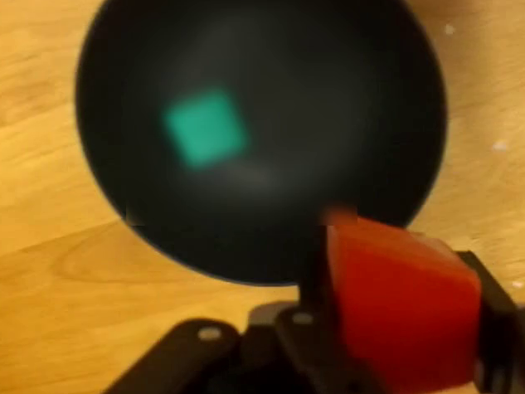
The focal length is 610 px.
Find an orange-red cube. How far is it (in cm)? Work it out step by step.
Position in the image: (414, 318)
Opposite edges: (336, 305), (480, 305)
Size in pixels = 480 − 336 = 144 px
Actual size ≈ 3.3 cm
Distance from the camera = focal length × actual size ÷ size in pixels = 610 × 3.3 ÷ 144 = 14.0 cm
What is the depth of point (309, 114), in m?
0.334
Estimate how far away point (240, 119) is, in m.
0.338
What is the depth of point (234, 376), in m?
0.115
